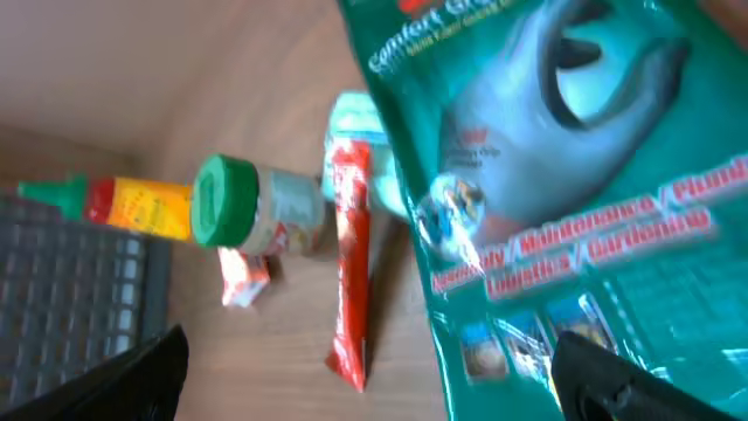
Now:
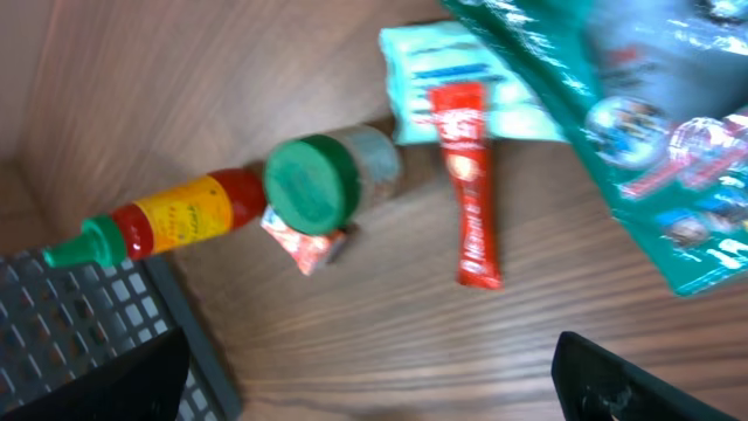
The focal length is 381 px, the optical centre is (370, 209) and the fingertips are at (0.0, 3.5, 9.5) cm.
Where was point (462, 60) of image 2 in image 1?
[373, 125]
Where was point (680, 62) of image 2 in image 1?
[520, 153]
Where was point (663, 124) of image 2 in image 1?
[484, 213]
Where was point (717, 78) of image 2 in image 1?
[548, 177]
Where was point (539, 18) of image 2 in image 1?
[416, 88]
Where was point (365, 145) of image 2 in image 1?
[282, 185]
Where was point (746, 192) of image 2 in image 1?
[547, 322]
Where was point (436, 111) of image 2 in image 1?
[336, 164]
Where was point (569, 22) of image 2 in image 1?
[440, 97]
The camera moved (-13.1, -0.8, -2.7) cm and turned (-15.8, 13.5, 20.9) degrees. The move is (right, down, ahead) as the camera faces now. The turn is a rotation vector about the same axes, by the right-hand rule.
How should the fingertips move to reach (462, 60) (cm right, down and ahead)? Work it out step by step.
Match in image 1: (373, 125)
Lens distortion: small
Without the rotation = (373, 125) rotated by (15.8, -13.5, -20.9) degrees = (222, 24)
Shift in x = 222 - 462 = -240 px
Pixels from centre = 222 - 370 = -148 px
Depth = (focal length * move right - pixels from centre * move ahead) / shift = (381 * (-13.1) - (-148) * (-2.7)) / (-240) = (-4991.1 - 399.6) / (-240) = -5390.7 / (-240) = 22.5 cm
Right of the camera = (x - centre x) * depth / focal length = (462 - 370) * 22.5 / 381 = 5.4 cm
Down from the camera = (y - centre y) * depth / focal length = (60 - 209) * 22.5 / 381 = -8.8 cm
From the fingertips = (right, down, depth) - fingertips = (5.4, -8.8, 22.5) - (0.0, 3.5, 9.5) = (5.4, -12.3, 13.0) cm
If I closed now, would that point be between the fingertips? no
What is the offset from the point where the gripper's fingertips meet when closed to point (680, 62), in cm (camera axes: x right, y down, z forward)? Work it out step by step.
Match in image 1: (520, 153)
Lens distortion: small
Without the rotation = (520, 153) rotated by (15.8, -13.5, -20.9) degrees = (384, 9)
Shift in x = 384 - 680 = -296 px
Pixels from centre = 384 - 370 = 14 px
Depth = (focal length * move right - pixels from centre * move ahead) / shift = (381 * (-13.1) - 14 * (-2.7)) / (-296) = (-4991.1 - (-37.8)) / (-296) = -4953.3 / (-296) = 16.7 cm
Right of the camera: about 13.8 cm
Down from the camera: about -6.5 cm
From the fingertips = (right, down, depth) - fingertips = (13.8, -6.5, 16.7) - (0.0, 3.5, 9.5) = (13.8, -10.0, 7.2) cm
If I closed now, would that point be between the fingertips? no
